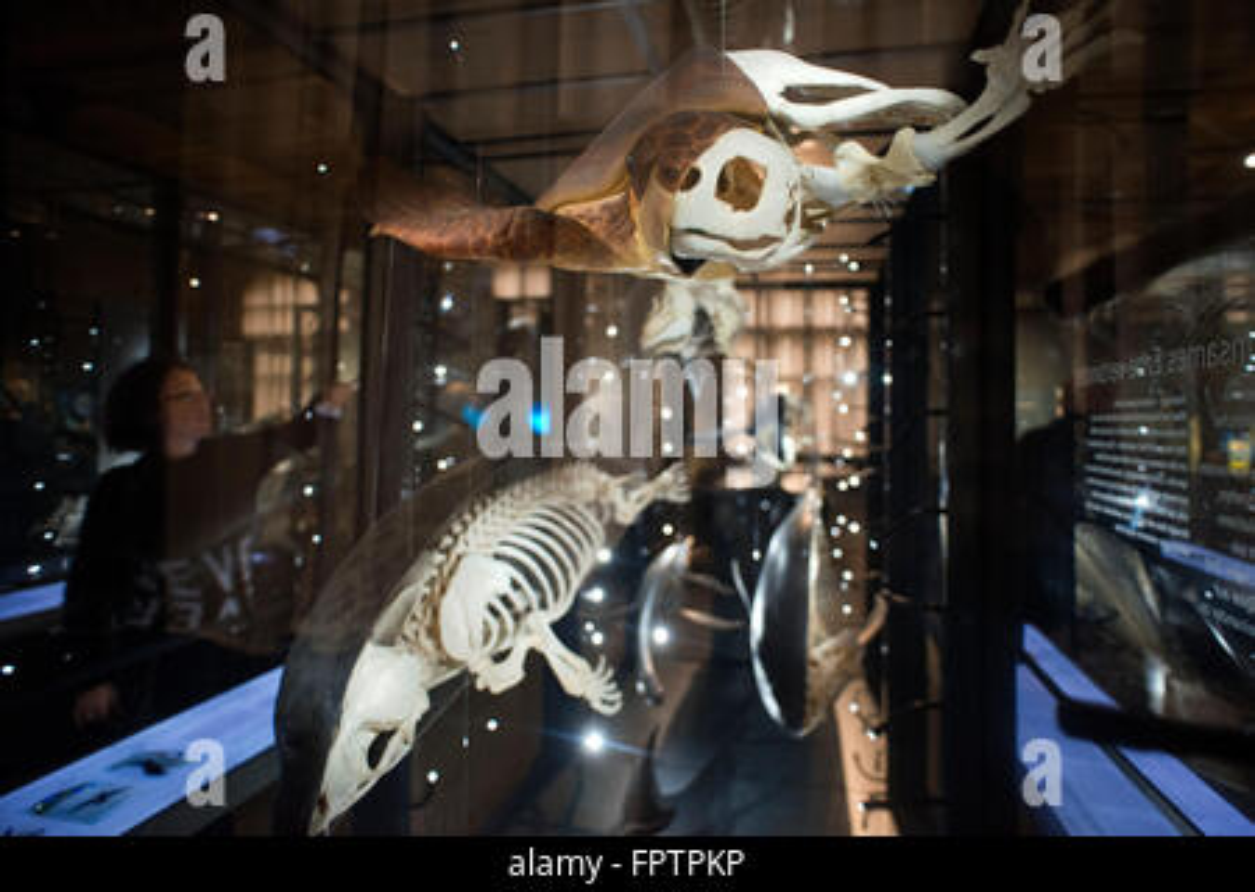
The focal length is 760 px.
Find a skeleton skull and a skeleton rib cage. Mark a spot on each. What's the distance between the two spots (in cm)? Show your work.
Skeleton skull: pixel (372, 726), depth ≈ 60.8 cm
Skeleton rib cage: pixel (511, 564), depth ≈ 65.3 cm
Gap in the image plane ≈ 16.1 cm
Depth gap = 65.3 − 60.8 = 4.5 cm
Total distance = √(gap in the image plane² + depth gap²) = √(16.1² + 4.5²) = 16.7 cm
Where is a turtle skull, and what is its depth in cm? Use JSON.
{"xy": [740, 204], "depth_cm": 56.3}
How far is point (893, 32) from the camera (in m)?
0.580
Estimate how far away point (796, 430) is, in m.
0.656
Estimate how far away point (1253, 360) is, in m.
0.488
